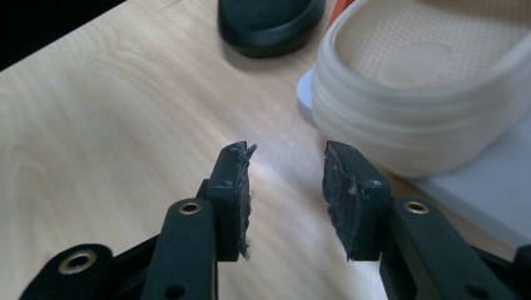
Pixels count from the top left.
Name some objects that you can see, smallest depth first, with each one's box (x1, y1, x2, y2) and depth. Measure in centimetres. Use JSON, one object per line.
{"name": "white plastic bowl", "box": [312, 0, 531, 178], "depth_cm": 12.1}
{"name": "white tray", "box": [413, 114, 531, 250], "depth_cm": 12.3}
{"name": "black computer mouse", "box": [218, 0, 326, 58], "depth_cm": 20.5}

